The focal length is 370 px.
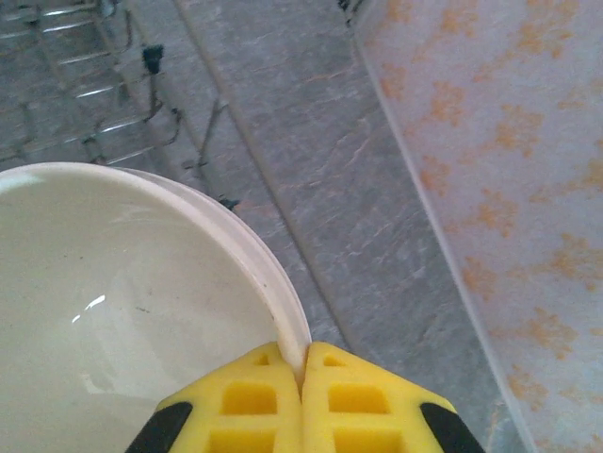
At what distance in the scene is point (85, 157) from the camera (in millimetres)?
306

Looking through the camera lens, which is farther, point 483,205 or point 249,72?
point 483,205

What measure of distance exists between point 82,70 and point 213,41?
0.129 m

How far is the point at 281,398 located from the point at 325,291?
0.292m

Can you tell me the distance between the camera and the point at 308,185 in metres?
0.378

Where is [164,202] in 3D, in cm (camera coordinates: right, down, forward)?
(-3.1, -0.5, 8.0)

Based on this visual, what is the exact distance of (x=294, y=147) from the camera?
0.384 metres

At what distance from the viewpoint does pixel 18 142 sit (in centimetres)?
29.0

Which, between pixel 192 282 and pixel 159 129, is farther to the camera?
pixel 159 129

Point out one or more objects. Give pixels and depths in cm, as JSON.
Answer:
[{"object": "cream bowl", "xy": [122, 311], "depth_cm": 13.6}]

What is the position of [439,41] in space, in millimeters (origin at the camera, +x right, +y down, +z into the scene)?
(156, -211, 426)

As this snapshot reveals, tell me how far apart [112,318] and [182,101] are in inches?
10.52

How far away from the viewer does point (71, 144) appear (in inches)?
11.98

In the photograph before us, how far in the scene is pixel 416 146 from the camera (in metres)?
0.499

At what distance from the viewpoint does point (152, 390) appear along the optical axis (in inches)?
5.43

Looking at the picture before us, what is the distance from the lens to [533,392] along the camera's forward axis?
44.3 centimetres

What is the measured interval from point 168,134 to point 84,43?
0.359ft

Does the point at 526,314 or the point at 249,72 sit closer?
the point at 249,72
